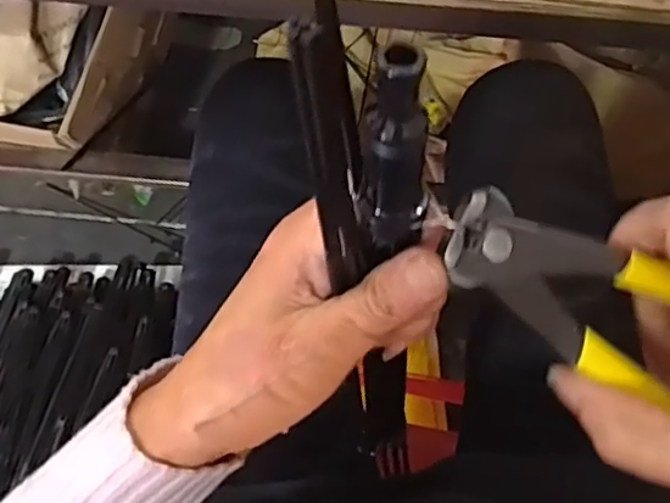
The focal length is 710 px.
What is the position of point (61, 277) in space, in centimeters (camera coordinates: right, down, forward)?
(-39.0, 3.1, 108.0)

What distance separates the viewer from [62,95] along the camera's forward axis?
98.3cm

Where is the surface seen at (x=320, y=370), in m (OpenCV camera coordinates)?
(-0.004, 0.039, 0.247)

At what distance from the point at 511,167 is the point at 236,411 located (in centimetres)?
28.3

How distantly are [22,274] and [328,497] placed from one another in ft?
2.443

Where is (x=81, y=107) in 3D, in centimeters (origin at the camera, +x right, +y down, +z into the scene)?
(-32.9, -19.1, 94.7)

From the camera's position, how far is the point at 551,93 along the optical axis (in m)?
0.450

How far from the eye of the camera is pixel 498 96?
1.555 ft

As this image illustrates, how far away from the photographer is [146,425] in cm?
27.1

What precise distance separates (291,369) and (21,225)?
1.018 meters

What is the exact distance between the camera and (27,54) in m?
0.901

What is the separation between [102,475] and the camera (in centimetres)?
27.8

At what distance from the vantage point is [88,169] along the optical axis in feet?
3.238

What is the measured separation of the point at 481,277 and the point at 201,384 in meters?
0.109

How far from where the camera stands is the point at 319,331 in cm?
24.5

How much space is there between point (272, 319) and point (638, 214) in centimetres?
13.0

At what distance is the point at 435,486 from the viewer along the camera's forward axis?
0.478 metres

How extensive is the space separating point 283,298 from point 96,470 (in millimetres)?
96
